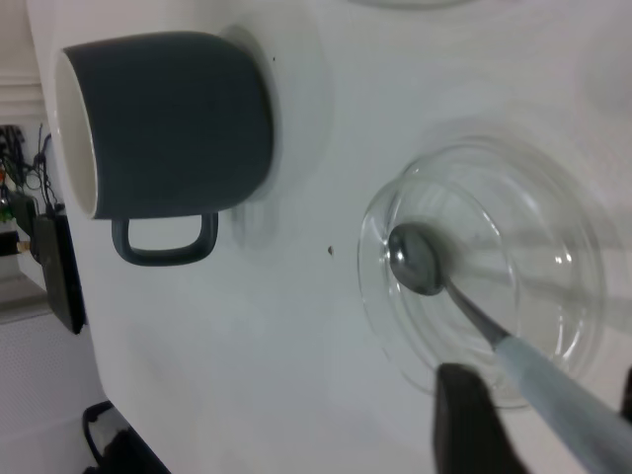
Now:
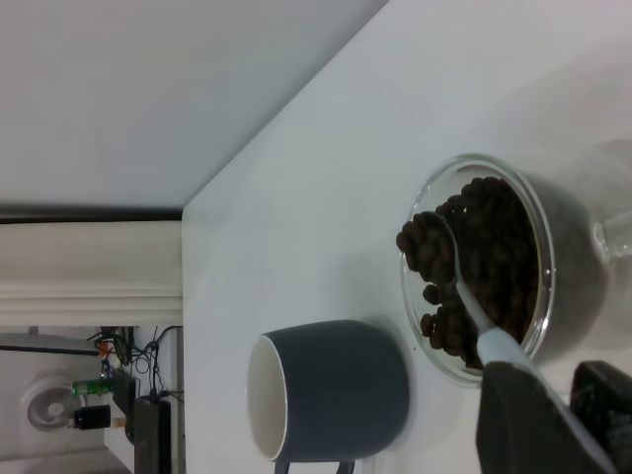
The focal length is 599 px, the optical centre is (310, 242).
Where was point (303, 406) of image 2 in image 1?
[117, 135]
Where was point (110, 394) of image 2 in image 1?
[14, 219]
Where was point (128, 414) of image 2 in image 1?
[31, 235]
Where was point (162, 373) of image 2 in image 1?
[53, 186]
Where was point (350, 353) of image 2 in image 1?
[183, 65]
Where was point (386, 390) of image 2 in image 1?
[239, 115]
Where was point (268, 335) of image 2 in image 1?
[66, 52]
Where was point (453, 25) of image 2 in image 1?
out of view
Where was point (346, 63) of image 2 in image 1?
out of view
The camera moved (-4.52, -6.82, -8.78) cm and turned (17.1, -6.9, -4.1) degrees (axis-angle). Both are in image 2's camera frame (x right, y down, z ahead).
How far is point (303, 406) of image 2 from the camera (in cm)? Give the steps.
In image 1: (117, 135)
Lens distortion: small
Corrected for the turn = (117, 135) rotated by (-17.1, 6.9, 4.1) degrees = (197, 305)
Parallax in x = 197 − 303 = -106 px
Pixels from centre = 197 − 310 = -113 px
Depth = (focal length × move right − pixels from centre × move ahead) ÷ parallax = (599 × (-4.52) − (-113) × (-8.78)) ÷ (-106) = (-2707.48 − 992.14) ÷ (-106) = -3699.62 ÷ (-106) = 34.9 cm
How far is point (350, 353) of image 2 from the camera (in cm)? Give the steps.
In image 1: (183, 65)
Lens distortion: small
Corrected for the turn = (183, 65) rotated by (-17.1, 6.9, 4.1) degrees = (267, 245)
Parallax in y = 245 − 353 = -108 px
Pixels from centre = 245 − 242 = 3 px
Depth = (focal length × move down − pixels from centre × move ahead) ÷ parallax = (599 × (-6.82) − 3 × (-8.78)) ÷ (-108) = (-4085.18 − (-26.34)) ÷ (-108) = -4058.84 ÷ (-108) = 37.6 cm
